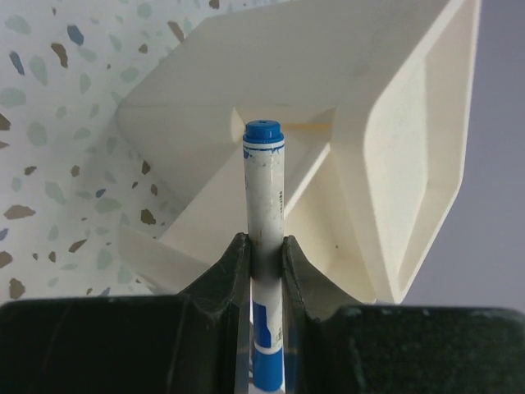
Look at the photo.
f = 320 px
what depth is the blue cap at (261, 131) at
11.5 centimetres

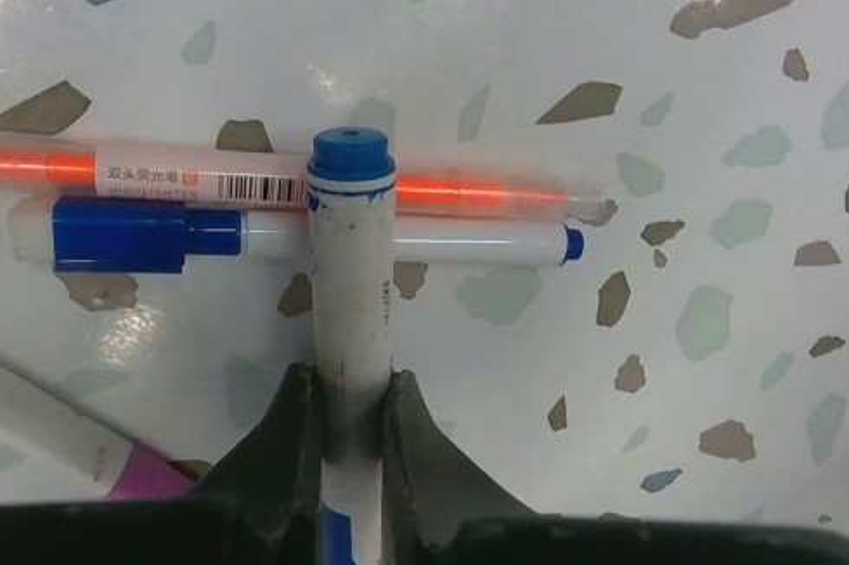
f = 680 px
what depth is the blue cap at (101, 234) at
12.0 centimetres

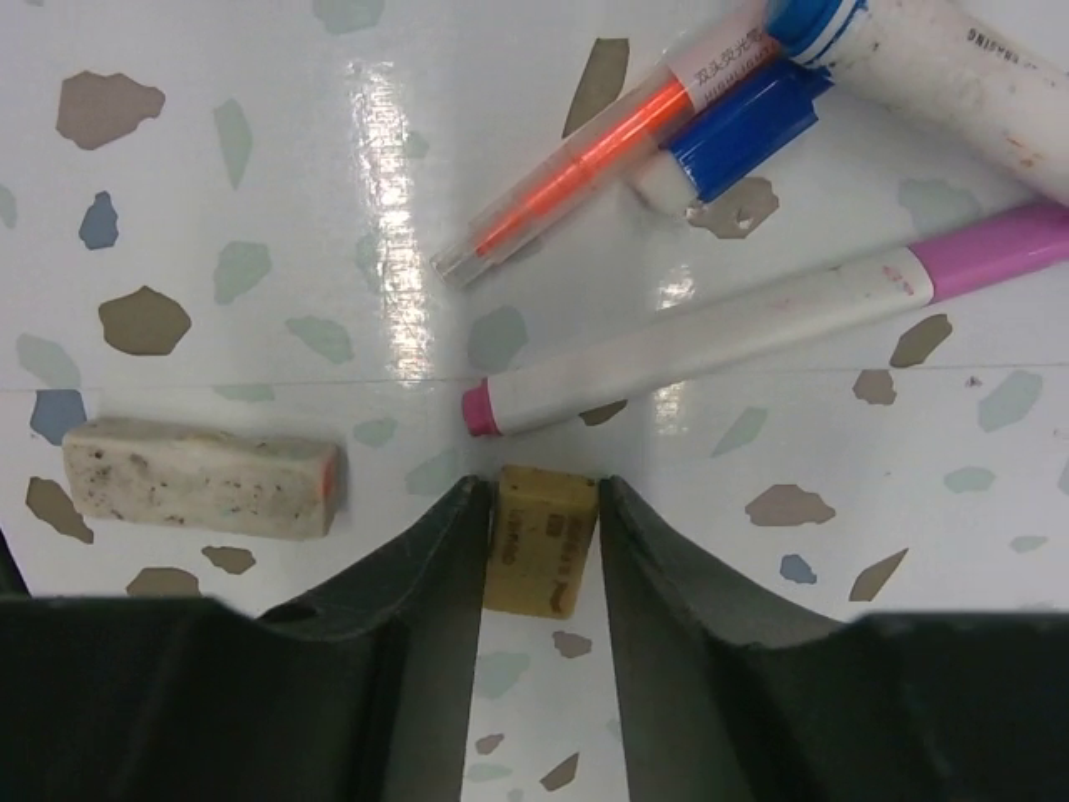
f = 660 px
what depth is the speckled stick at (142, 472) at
13.6 centimetres

